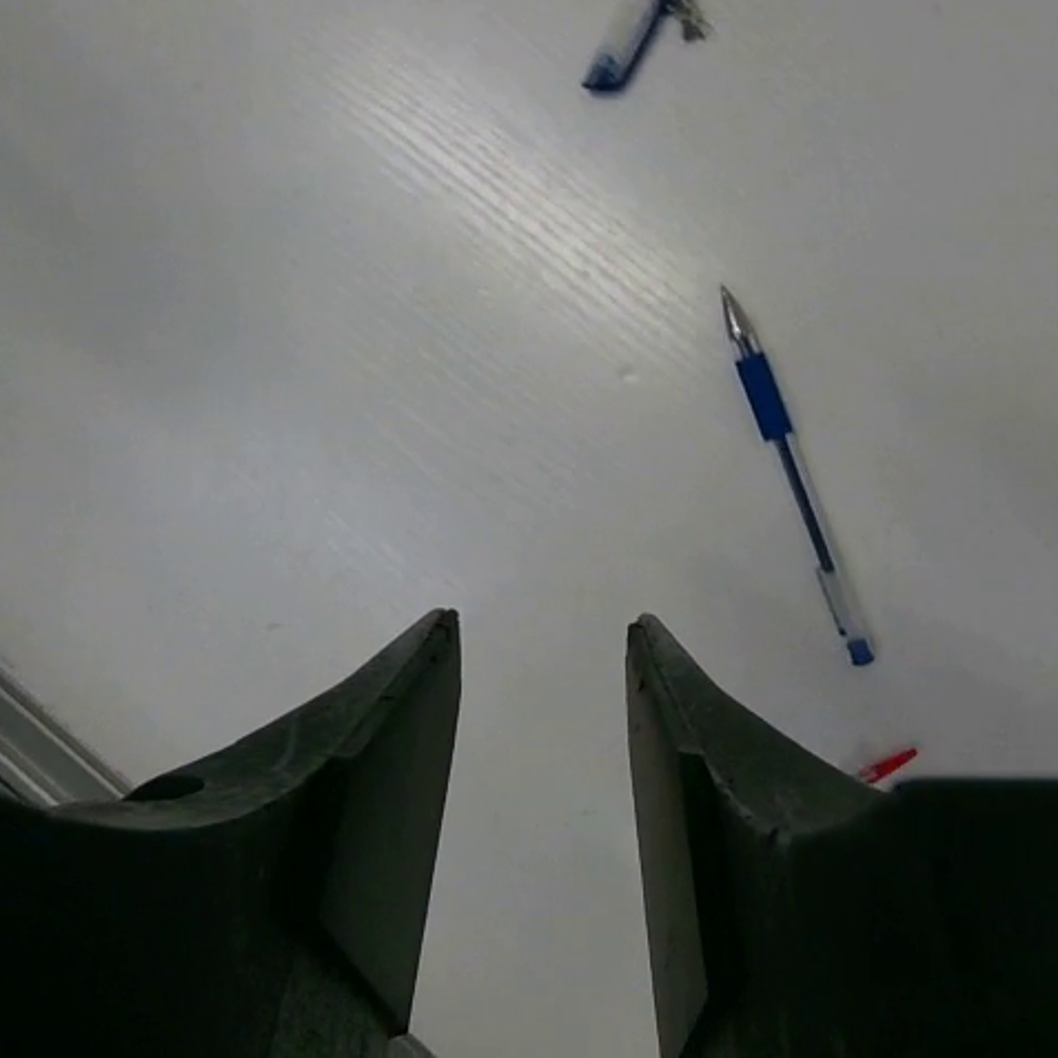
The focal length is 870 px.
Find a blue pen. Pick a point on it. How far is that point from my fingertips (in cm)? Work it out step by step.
Where the fingertips would meet: pixel (539, 631), depth ≈ 14.9 cm
Blue pen: pixel (768, 409), depth ≈ 29.1 cm
Ahead = object depth - fingertip depth = 29.1 - 14.9 = 14.2 cm
Right of the fingertips ≈ 7.1 cm
Down from the fingertips ≈ -5.6 cm
Straight-line distance = √(ahead² + right² + down²) = √(14.2² + 7.1² + (-5.6)²) = 16.8 cm
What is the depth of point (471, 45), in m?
0.299
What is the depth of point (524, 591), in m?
0.327
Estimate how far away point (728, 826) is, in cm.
6.3
